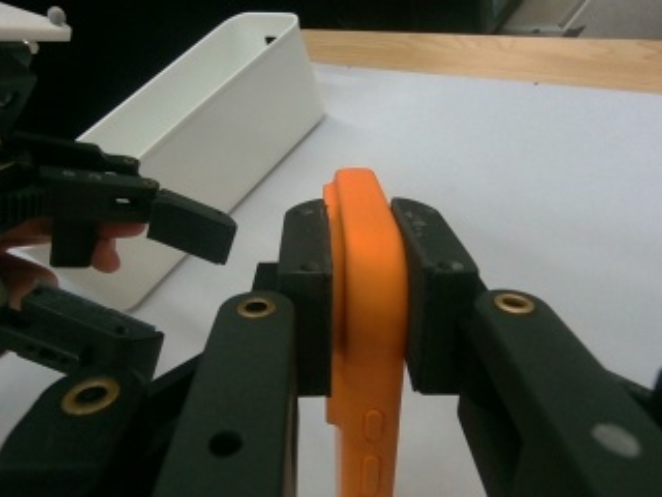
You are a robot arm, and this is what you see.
- Is the separation between the spot at (516, 458) and the camera under 11 cm? (yes/no)
- Yes
- In this image, which is closer: the spot at (617, 135) or the spot at (590, 458)?
- The spot at (590, 458)
- what depth is the spot at (189, 284) at
Answer in cm.
- About 35.3 cm
- Where along the depth axis is the spot at (373, 361), counting from the camera (cm)?
- About 9.0 cm
- in the picture how much farther away the spot at (607, 288) is than the spot at (63, 247)
Answer in cm.
- About 3.7 cm
